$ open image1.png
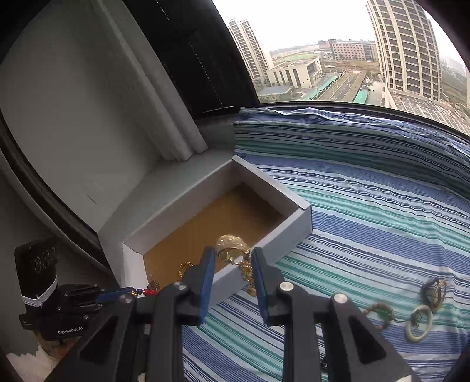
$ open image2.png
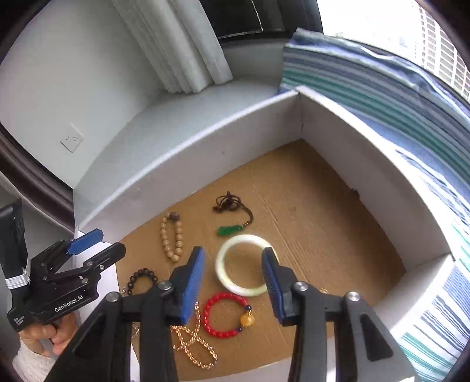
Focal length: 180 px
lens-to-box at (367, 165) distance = 6.8 in
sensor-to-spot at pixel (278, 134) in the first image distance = 23.9 in
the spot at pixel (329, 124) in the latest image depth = 8.1 in
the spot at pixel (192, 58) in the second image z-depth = 17.5 in
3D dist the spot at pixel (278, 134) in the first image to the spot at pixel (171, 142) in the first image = 21.6 in
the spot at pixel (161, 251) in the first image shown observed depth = 21.6 in
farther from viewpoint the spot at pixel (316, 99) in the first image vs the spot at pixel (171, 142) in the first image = The spot at pixel (171, 142) in the first image
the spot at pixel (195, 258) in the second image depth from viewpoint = 4.1 in
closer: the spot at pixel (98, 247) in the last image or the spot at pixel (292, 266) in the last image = The spot at pixel (292, 266) in the last image
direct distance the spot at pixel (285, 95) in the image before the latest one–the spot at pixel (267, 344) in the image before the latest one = 32.7 in
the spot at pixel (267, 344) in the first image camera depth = 10.6 in
